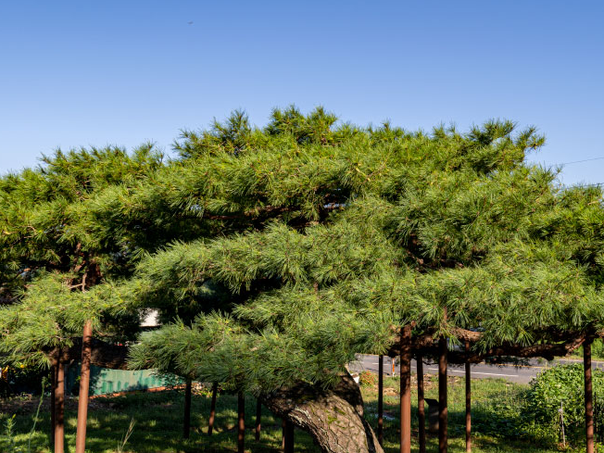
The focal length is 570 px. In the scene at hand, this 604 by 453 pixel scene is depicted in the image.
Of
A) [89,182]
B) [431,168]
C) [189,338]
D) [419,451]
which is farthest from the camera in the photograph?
[419,451]

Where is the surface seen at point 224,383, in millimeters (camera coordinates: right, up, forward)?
(-731, -1493, 5381)

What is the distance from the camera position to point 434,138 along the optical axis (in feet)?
29.9

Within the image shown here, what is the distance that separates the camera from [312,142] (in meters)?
8.83

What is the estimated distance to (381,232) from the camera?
585 centimetres

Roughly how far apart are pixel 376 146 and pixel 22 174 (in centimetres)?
521

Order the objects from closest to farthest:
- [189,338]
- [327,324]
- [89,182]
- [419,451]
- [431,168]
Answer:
[327,324] → [189,338] → [431,168] → [89,182] → [419,451]

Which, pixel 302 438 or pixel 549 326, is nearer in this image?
pixel 549 326

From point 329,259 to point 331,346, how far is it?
99cm

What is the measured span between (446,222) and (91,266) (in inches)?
216

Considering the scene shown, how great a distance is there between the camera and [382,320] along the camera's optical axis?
4.74 m

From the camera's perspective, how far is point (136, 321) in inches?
328

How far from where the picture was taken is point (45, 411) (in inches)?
580

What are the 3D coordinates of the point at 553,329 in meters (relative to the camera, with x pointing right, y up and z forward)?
(2.58, -1.05, 5.67)

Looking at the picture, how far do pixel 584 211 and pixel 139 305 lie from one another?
5.08 metres

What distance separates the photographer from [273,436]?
12195 millimetres

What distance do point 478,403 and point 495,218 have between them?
11.3 m

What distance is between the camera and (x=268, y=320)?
18.6ft

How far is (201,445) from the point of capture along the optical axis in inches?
427

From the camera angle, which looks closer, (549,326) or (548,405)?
(549,326)

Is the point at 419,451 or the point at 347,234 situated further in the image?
the point at 419,451

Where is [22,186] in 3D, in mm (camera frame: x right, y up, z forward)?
(-3957, 550, 8382)

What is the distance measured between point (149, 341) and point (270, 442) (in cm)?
673
